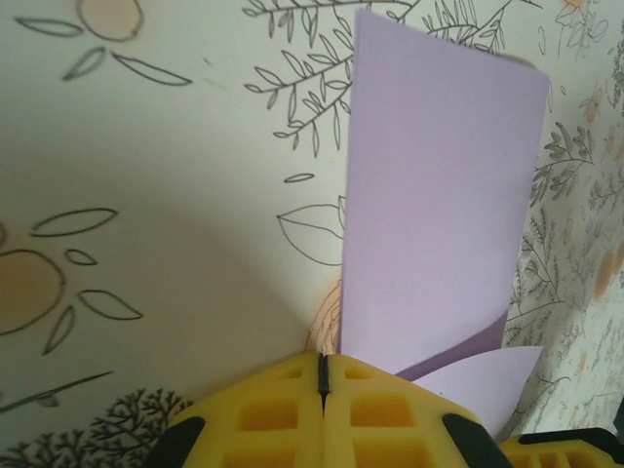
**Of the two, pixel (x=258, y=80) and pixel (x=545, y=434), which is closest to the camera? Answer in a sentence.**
Pixel (x=258, y=80) is the nearer one.

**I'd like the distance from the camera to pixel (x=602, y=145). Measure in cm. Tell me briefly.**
21.4cm from the camera.

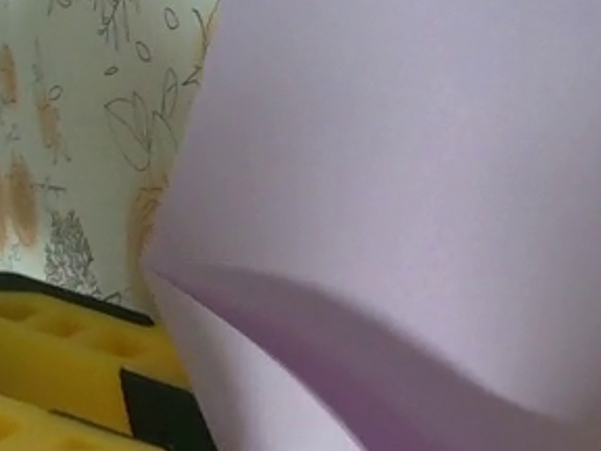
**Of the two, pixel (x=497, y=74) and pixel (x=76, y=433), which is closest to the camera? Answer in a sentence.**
Pixel (x=497, y=74) is the nearer one.

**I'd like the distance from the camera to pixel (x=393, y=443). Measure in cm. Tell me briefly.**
11.3cm from the camera.

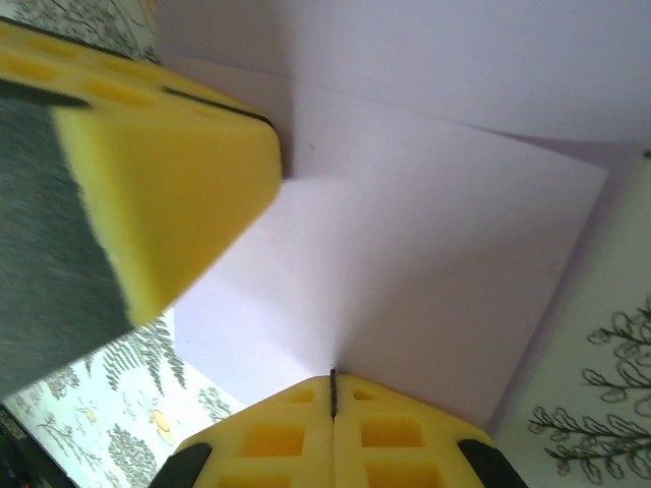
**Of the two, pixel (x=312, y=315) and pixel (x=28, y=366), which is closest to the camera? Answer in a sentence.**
Pixel (x=28, y=366) is the nearer one.

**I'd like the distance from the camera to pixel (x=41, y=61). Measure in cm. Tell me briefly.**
6.0cm from the camera.

